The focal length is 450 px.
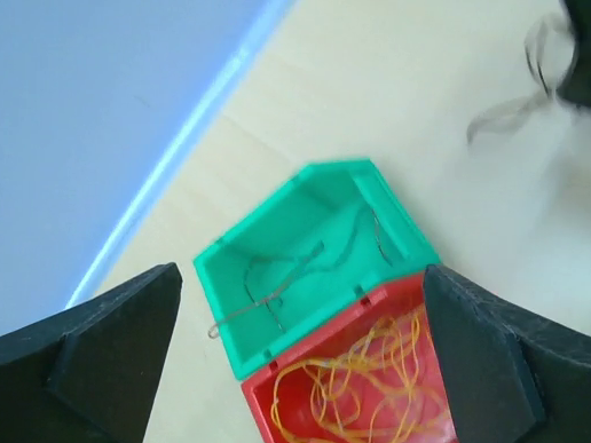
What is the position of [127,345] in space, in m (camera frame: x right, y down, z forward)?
(-0.042, 0.031, 0.113)

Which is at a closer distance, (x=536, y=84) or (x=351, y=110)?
(x=536, y=84)

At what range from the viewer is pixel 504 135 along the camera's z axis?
37.0 centimetres

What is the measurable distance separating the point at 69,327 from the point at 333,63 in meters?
0.446

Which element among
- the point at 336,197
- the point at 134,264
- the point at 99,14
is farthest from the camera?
the point at 134,264

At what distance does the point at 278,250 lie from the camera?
0.432m

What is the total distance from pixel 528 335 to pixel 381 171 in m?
0.350

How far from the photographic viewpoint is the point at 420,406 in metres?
0.348

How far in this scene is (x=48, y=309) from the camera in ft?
2.015

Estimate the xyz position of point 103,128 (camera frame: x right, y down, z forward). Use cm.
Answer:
(-22.0, -10.6, 52.4)

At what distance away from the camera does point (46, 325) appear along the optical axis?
9.6 cm

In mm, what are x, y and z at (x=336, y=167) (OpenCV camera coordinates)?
(35, -45, 377)

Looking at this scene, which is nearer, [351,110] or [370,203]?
[370,203]

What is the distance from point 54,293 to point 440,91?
1.773ft

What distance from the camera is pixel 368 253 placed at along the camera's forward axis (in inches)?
15.99

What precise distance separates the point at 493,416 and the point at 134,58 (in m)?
0.513

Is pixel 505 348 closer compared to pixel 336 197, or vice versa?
pixel 505 348

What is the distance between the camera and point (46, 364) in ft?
0.265

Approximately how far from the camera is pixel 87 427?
0.094 meters

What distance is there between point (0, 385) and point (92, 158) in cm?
51.3

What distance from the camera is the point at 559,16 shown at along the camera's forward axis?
370 mm

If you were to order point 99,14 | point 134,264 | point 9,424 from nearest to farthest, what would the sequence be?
point 9,424 < point 99,14 < point 134,264

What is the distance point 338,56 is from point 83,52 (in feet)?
0.861
